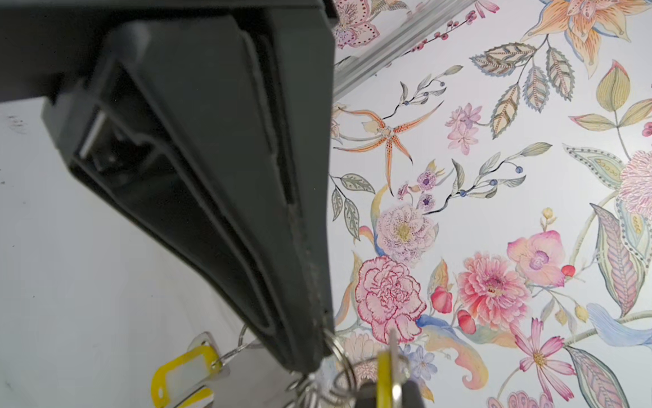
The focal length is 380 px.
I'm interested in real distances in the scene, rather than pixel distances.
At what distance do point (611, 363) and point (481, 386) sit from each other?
19.3cm

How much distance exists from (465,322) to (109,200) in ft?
2.02

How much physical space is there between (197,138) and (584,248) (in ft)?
2.07

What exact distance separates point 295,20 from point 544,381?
24.76 inches

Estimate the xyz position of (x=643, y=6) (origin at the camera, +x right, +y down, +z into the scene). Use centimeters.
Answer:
(53.6, -31.3, 54.6)

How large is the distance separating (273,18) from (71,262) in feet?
1.55

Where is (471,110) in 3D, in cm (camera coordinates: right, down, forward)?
(28.2, -17.0, 68.6)

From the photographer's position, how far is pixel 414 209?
2.339 feet

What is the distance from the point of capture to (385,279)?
0.72 m

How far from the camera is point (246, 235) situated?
0.08m

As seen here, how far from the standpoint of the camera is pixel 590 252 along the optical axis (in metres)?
0.53

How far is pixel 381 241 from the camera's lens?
2.424ft

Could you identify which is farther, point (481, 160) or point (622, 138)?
point (481, 160)

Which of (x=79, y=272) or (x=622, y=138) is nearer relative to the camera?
(x=79, y=272)

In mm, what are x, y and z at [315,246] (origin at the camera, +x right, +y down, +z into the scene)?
(-2, 10, 95)

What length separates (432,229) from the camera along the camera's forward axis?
0.68 metres

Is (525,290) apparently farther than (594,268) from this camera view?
Yes

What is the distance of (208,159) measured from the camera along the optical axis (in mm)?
75

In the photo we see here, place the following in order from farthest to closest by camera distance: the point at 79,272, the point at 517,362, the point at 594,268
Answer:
the point at 517,362
the point at 594,268
the point at 79,272

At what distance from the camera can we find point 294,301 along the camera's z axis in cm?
9.3

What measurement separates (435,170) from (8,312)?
0.60 m

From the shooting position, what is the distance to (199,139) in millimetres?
73

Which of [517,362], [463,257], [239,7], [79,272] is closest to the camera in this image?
[239,7]
